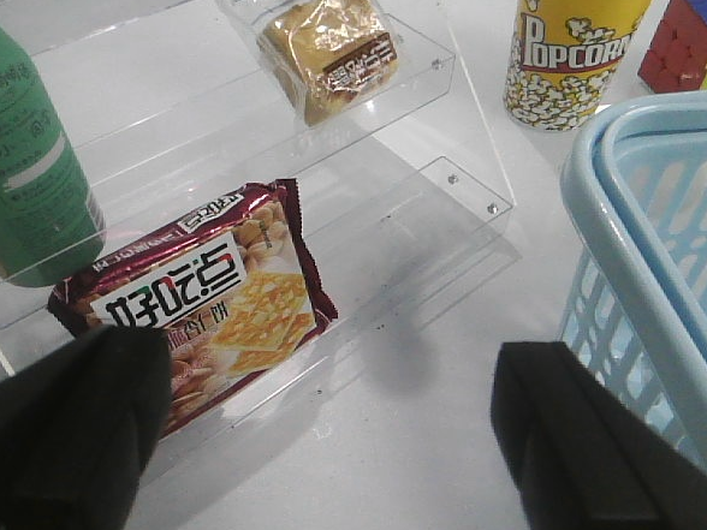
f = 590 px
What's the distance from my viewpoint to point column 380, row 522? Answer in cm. Roughly 34.9 centimeters.
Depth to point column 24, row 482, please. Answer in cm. Roughly 7.1 centimeters.
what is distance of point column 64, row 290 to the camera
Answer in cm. Roughly 29.8 centimeters.
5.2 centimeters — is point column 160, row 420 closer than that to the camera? No.
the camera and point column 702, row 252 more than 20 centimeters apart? Yes.
